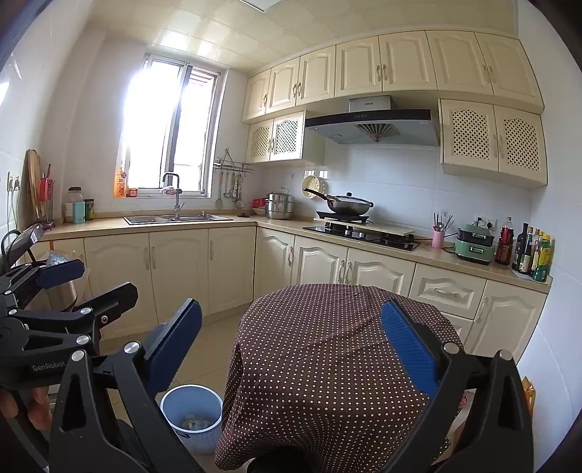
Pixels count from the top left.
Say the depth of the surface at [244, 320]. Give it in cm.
50.2 cm
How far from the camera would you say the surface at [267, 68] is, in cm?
178.9 cm
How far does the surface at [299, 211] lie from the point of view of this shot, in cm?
218.6 cm
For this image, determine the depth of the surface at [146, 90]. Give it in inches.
54.3 in
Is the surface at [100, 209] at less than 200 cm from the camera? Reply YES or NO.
YES
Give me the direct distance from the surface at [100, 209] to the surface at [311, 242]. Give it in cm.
161.9 cm
